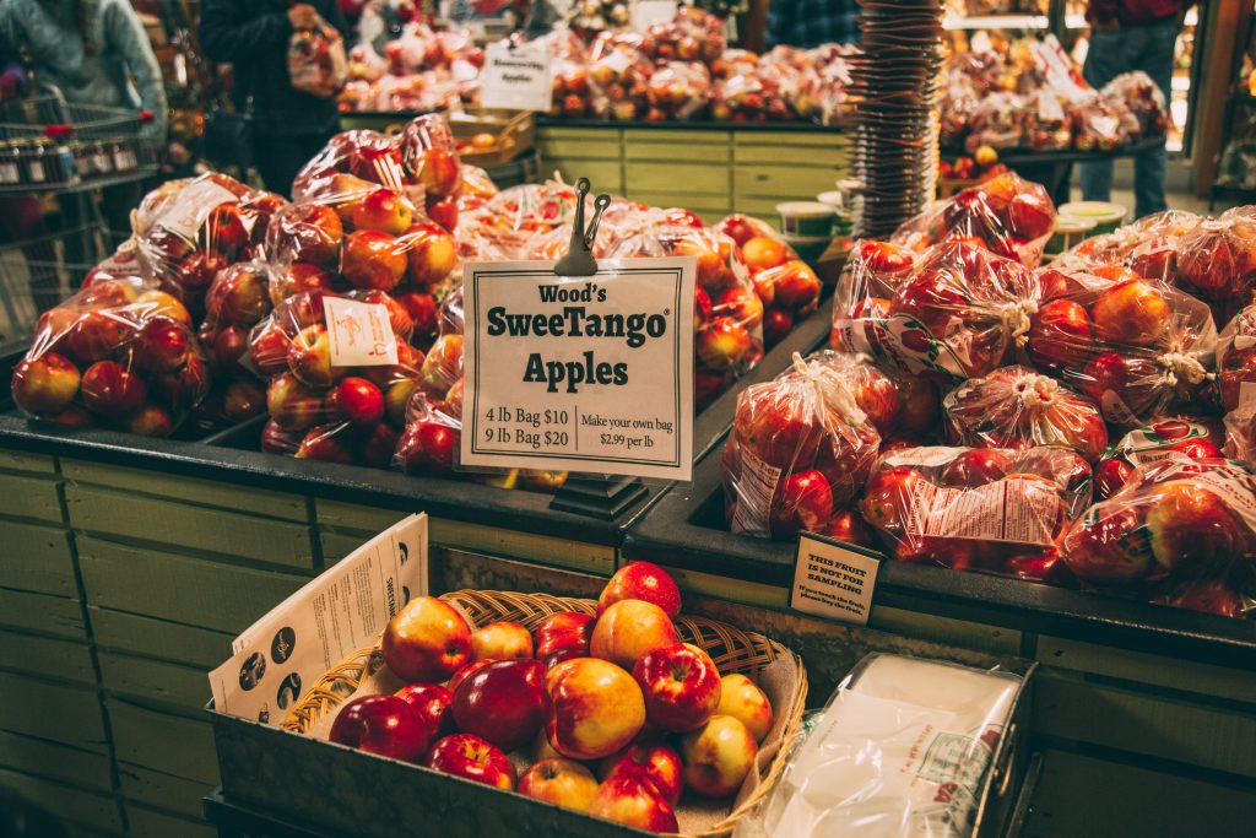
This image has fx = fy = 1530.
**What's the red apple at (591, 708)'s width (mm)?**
83 mm

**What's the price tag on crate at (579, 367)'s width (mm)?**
217 mm

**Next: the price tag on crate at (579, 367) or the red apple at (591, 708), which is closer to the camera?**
the red apple

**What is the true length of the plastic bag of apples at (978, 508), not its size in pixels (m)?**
0.203 m

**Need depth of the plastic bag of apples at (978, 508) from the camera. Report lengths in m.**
1.372 m

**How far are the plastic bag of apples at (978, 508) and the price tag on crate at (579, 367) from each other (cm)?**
39.0 cm

